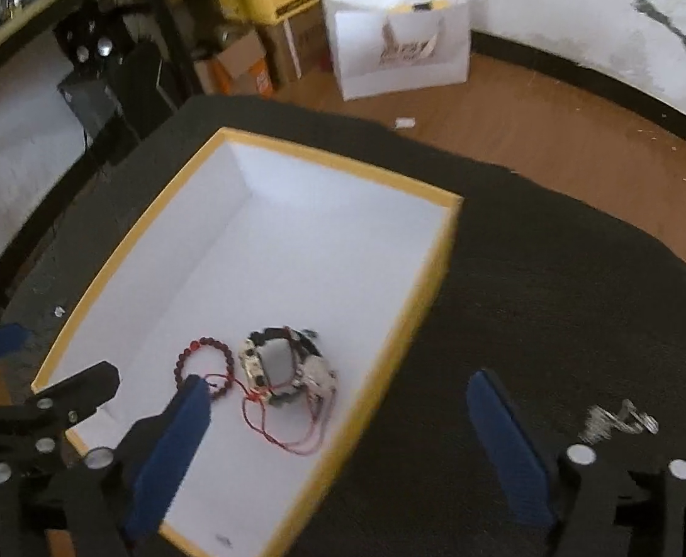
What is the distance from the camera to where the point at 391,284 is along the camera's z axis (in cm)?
36.8

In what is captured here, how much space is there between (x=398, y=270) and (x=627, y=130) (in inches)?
51.15

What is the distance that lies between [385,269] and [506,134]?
37.59 inches

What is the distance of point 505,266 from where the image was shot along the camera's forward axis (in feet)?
1.206

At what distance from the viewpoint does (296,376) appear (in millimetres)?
313

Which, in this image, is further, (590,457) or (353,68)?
(353,68)

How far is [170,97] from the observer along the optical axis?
3.307 feet

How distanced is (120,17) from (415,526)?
1.258 meters

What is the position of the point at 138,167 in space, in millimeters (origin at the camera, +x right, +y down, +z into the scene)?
(-317, -172, 519)

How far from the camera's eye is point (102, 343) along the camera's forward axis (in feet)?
1.017

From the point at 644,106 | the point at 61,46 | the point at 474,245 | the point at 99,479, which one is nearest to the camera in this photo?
the point at 99,479

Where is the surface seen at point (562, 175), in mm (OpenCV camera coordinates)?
(650, -305, 982)

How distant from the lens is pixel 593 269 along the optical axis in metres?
0.351

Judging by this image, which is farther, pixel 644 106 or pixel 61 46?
pixel 644 106

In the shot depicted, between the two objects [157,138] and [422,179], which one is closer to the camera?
[422,179]

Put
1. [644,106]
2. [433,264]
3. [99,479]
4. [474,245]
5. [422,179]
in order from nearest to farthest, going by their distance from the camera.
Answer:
1. [99,479]
2. [433,264]
3. [474,245]
4. [422,179]
5. [644,106]

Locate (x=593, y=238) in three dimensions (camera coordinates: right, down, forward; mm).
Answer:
(283, -45, 369)

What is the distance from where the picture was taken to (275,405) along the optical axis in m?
0.321

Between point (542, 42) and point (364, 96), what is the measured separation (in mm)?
738

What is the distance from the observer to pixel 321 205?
0.382 metres

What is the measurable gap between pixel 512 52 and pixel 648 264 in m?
1.261

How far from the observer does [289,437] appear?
31.3 centimetres

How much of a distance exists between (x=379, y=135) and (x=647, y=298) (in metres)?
0.388
